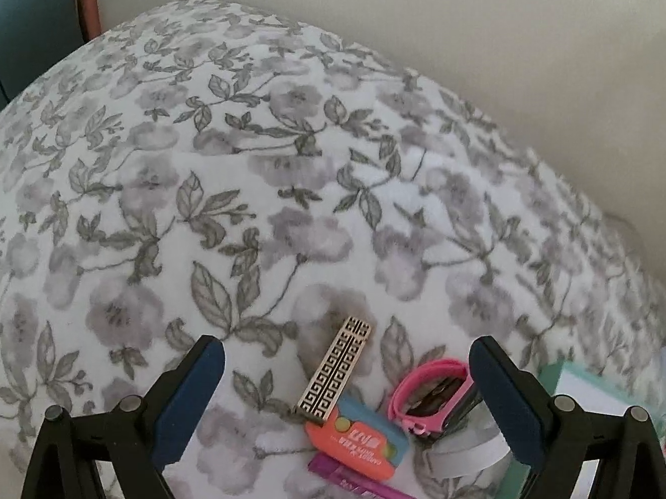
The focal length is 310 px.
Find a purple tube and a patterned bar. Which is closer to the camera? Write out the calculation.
Purple tube: pixel (361, 485), depth ≈ 16.1 cm
Patterned bar: pixel (336, 369), depth ≈ 18.2 cm
Comparison: 16.1 < 18.2
Answer: purple tube
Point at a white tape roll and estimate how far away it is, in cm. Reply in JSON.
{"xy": [467, 453], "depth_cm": 15.7}
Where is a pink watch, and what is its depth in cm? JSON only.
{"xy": [429, 394], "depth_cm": 20.6}
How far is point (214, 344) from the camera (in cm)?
9.7
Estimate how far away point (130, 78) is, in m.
0.304
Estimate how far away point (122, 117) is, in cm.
27.1
